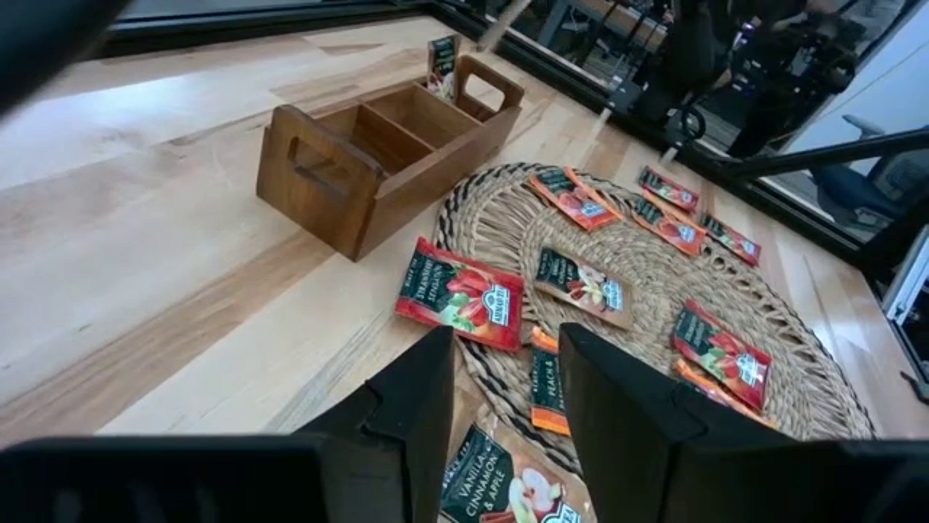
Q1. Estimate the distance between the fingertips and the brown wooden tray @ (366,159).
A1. Approximately 6.7 in.

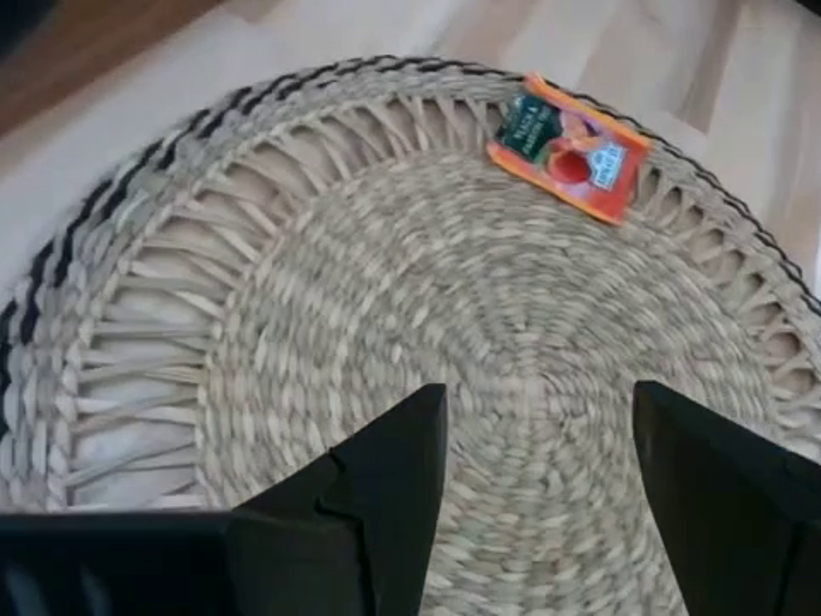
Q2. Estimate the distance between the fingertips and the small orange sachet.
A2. Approximately 8.1 in.

